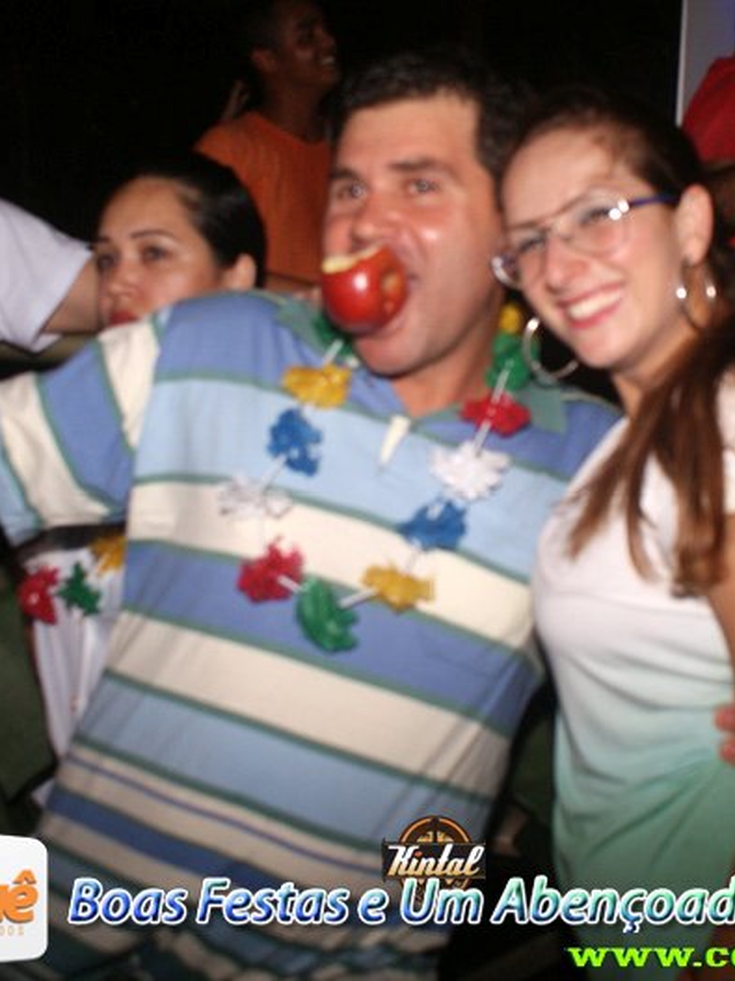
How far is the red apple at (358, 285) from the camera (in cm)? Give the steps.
Edges: (364, 249), (364, 335)
Real size ≈ 6.4 cm
Size in pixels = 335 − 249 = 86 px
Focal length ≈ 1470 px
Depth = focal length × real size / size in pixels = 1470 × 6.4 / 86 = 109.4 cm
